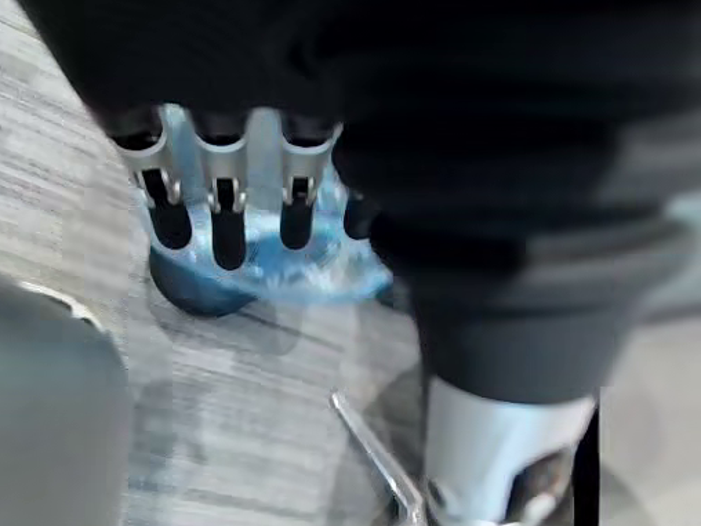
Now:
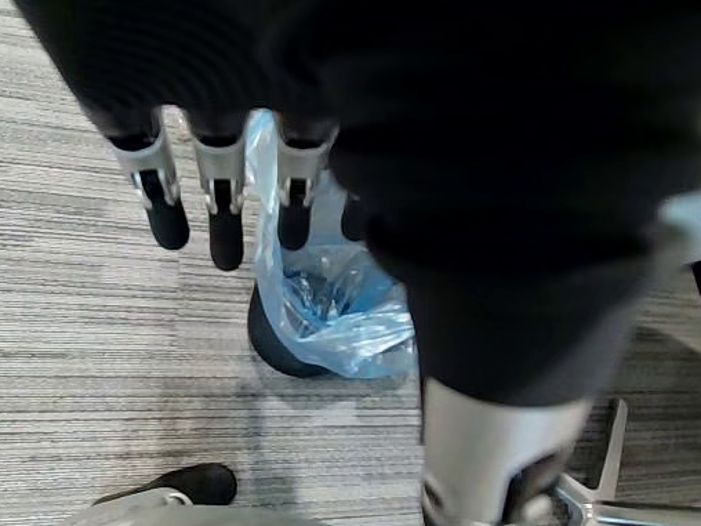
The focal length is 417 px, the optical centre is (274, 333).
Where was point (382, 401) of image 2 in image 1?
[262, 360]
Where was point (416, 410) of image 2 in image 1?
[292, 381]
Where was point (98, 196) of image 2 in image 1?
[29, 62]
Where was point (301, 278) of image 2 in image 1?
hidden
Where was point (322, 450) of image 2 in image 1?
[186, 389]
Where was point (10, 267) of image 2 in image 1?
out of view
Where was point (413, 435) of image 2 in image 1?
[280, 400]
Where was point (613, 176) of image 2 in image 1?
on the gripper
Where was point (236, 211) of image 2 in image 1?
on the gripper
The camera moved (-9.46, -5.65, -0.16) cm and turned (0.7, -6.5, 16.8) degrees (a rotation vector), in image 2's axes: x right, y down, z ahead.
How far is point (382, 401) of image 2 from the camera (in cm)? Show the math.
In image 1: (262, 360)
Lens distortion: small
Without the rotation = (262, 360) rotated by (-0.7, 6.5, -16.8) degrees = (318, 361)
Shift in x = 318 - 382 = -64 px
Pixels from centre = 318 - 274 = 44 px
Depth = (focal length * move right - pixels from centre * move ahead) / shift = (417 * (-9.46) - 44 * (-0.16)) / (-64) = (-3944.82 - (-7.04)) / (-64) = -3937.78 / (-64) = 61.5 cm
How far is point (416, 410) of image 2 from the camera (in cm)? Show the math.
In image 1: (292, 381)
Lens distortion: small
Without the rotation = (292, 381) rotated by (-0.7, 6.5, -16.8) degrees = (353, 372)
Shift in x = 353 - 416 = -63 px
Pixels from centre = 353 - 274 = 79 px
Depth = (focal length * move right - pixels from centre * move ahead) / shift = (417 * (-9.46) - 79 * (-0.16)) / (-63) = (-3944.82 - (-12.64)) / (-63) = -3932.18 / (-63) = 62.4 cm
